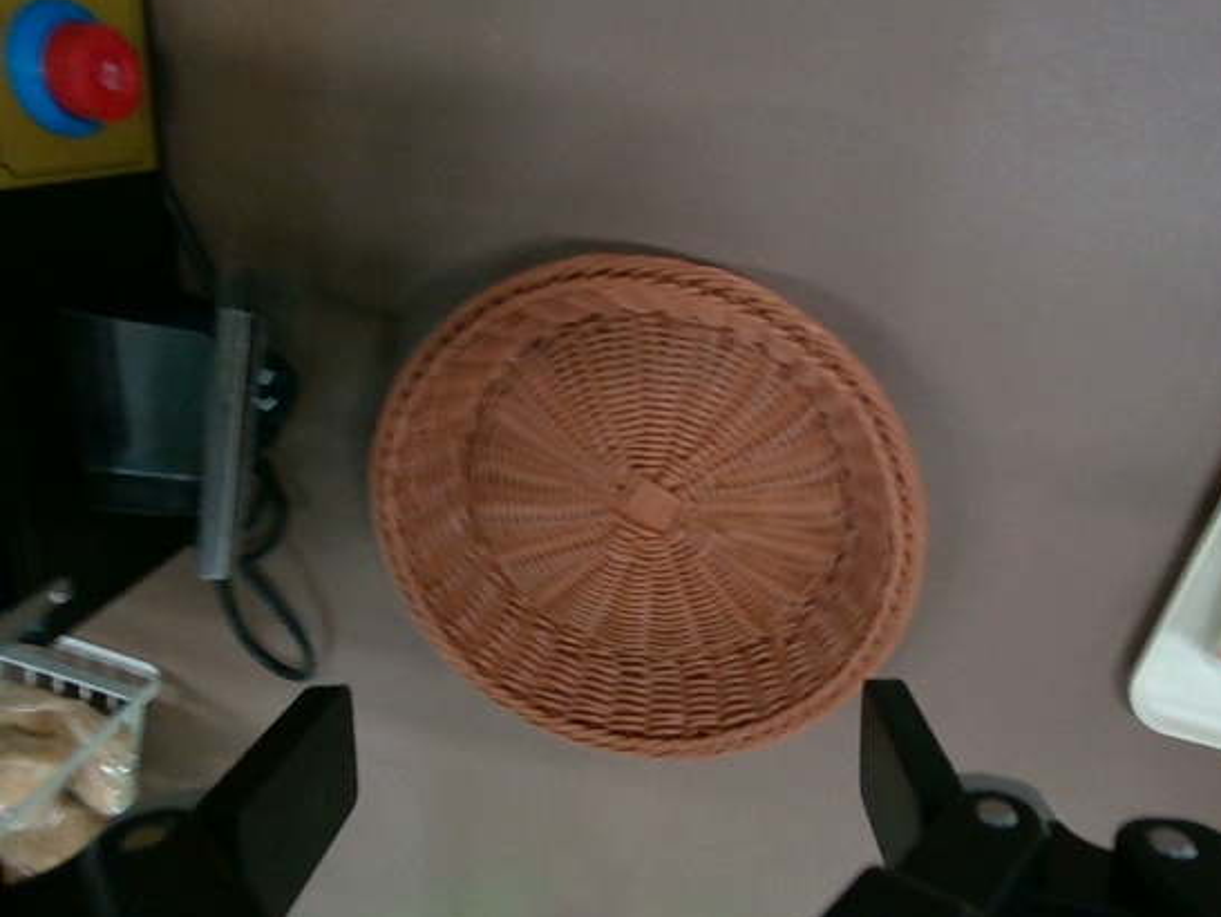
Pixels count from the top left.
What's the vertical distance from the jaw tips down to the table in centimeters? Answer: 31.5 cm
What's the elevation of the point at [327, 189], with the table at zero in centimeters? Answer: 0.0 cm
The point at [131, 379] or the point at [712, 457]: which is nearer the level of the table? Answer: The point at [712, 457]
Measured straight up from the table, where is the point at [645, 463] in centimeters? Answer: 1.8 cm
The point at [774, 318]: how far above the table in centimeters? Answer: 5.6 cm
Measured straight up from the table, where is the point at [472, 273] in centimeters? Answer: 0.0 cm
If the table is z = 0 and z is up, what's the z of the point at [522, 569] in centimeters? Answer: 1.5 cm
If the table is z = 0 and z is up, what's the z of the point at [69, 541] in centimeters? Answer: 10.4 cm
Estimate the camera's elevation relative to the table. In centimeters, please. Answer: 44.7 cm
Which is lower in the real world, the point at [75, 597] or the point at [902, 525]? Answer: The point at [902, 525]
